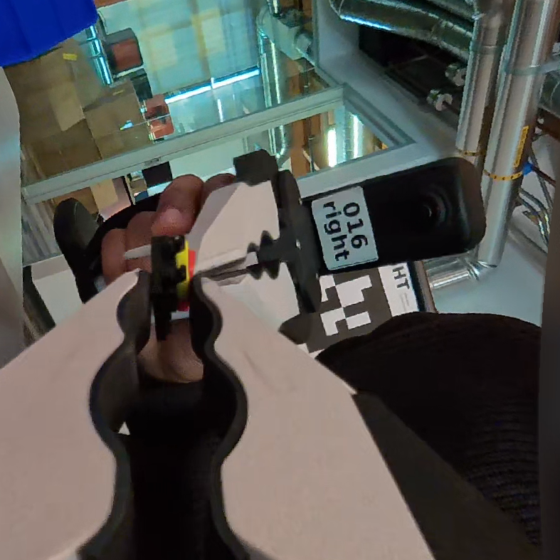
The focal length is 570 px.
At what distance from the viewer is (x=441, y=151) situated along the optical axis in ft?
11.671

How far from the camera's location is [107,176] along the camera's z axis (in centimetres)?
400.1

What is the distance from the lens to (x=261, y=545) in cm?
6.8

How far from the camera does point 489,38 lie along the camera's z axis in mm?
2877

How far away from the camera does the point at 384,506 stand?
77 mm

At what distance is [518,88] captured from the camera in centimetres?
277.2

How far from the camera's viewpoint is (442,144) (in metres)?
3.555

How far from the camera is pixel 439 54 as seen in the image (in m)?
4.260
